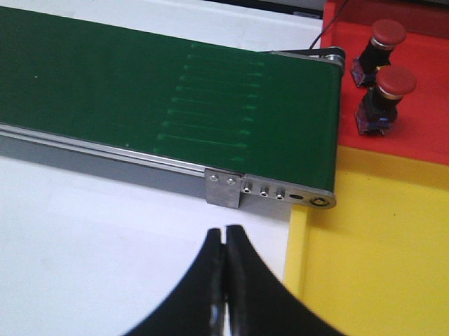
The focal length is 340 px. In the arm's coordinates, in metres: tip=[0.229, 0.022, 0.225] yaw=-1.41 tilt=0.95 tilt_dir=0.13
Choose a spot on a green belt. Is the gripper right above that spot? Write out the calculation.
Green belt: at (141, 78)
Where the gripper would land: below the picture
Error right in the picture ~ -0.081 m
Error up in the picture ~ 0.224 m
Picture right, in the arm's axes = (cos(yaw), sin(yaw)) = (cos(-1.41), sin(-1.41)) = (0.160, -0.987)
Picture up, in the arm's axes = (-sin(yaw), cos(yaw)) = (0.987, 0.160)
Move = error right * picture right + error up * picture up = -0.081 * (0.160, -0.987) + 0.224 * (0.987, 0.160) = (0.208, 0.116) m
Goal = tip + move = (0.229, 0.022) + (0.208, 0.116) = (0.437, 0.138) m
Length of the move = sqrt(0.208**2 + 0.116**2) = 0.238 m
Lined up (within 0.02 m)? 0.238 >= 0.02, so no
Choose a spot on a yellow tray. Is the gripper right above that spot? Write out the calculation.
Yellow tray: at (372, 245)
Where the gripper would land: below the picture
Error right in the picture ~ 0.143 m
Error up in the picture ~ 0.077 m
Picture right, in the arm's axes = (cos(yaw), sin(yaw)) = (cos(-1.41), sin(-1.41)) = (0.160, -0.987)
Picture up, in the arm's axes = (-sin(yaw), cos(yaw)) = (0.987, 0.160)
Move = error right * picture right + error up * picture up = 0.143 * (0.160, -0.987) + 0.077 * (0.987, 0.160) = (0.099, -0.129) m
Goal = tip + move = (0.229, 0.022) + (0.099, -0.129) = (0.328, -0.107) m
Length of the move = sqrt(0.099**2 + (-0.129)**2) = 0.163 m
Lined up (within 0.02 m)? 0.163 >= 0.02, so no
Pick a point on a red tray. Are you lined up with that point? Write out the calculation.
Red tray: at (421, 105)
Where the gripper would land: below the picture
Error right in the picture ~ 0.243 m
Error up in the picture ~ 0.250 m
Picture right, in the arm's axes = (cos(yaw), sin(yaw)) = (cos(-1.41), sin(-1.41)) = (0.160, -0.987)
Picture up, in the arm's axes = (-sin(yaw), cos(yaw)) = (0.987, 0.160)
Move = error right * picture right + error up * picture up = 0.243 * (0.160, -0.987) + 0.250 * (0.987, 0.160) = (0.286, -0.200) m
Goal = tip + move = (0.229, 0.022) + (0.286, -0.200) = (0.515, -0.178) m
Length of the move = sqrt(0.286**2 + (-0.200)**2) = 0.349 m
Lined up (within 0.02 m)? 0.349 >= 0.02, so no
